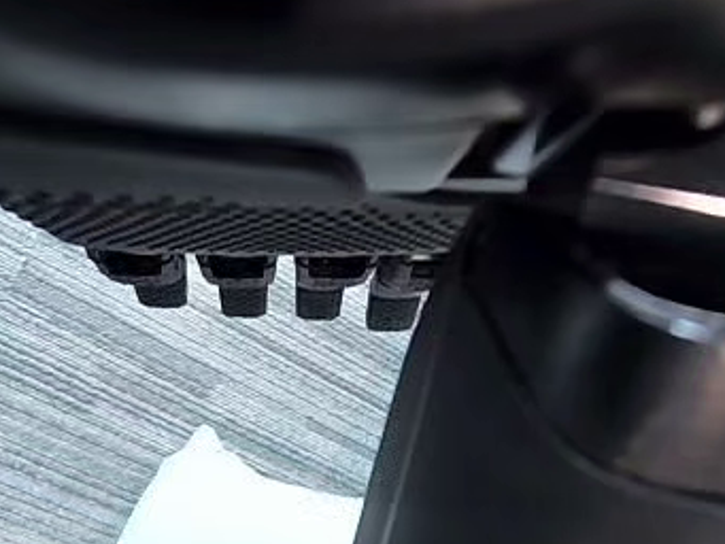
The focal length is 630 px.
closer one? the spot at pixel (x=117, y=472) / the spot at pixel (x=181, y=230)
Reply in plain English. Comparing the spot at pixel (x=117, y=472) with the spot at pixel (x=181, y=230), the nearer to the camera is the spot at pixel (x=181, y=230).
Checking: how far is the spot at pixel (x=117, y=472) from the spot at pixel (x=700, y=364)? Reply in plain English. The estimated distance from the spot at pixel (x=700, y=364) to the spot at pixel (x=117, y=472) is 56.9 cm.
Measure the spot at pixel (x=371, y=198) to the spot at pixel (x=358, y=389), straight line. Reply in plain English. The estimated distance from the spot at pixel (x=358, y=389) to the spot at pixel (x=371, y=198) is 61.3 cm.
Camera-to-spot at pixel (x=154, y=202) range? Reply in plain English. The camera is separated from the spot at pixel (x=154, y=202) by 6.8 cm.
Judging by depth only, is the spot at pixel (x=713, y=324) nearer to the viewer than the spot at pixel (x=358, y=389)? yes
